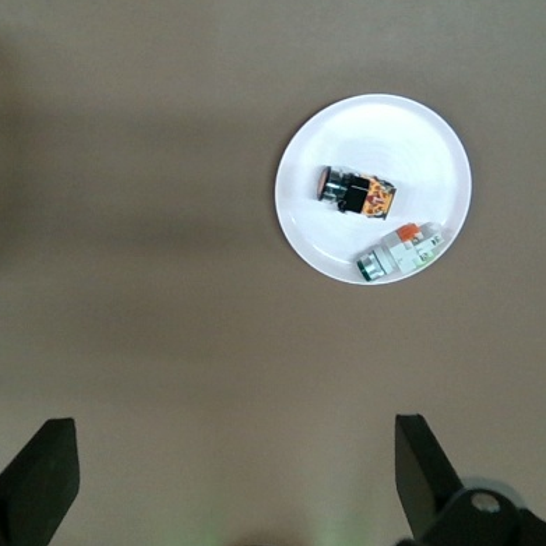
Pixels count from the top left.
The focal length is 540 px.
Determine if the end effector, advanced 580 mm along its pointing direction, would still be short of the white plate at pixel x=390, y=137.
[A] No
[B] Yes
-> [A] No
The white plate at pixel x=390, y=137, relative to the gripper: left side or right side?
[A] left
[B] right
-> [B] right
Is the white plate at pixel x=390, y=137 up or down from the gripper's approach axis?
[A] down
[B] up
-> [B] up
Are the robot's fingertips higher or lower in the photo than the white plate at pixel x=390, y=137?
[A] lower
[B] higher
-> [A] lower
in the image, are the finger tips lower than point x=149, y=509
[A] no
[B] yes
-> [A] no
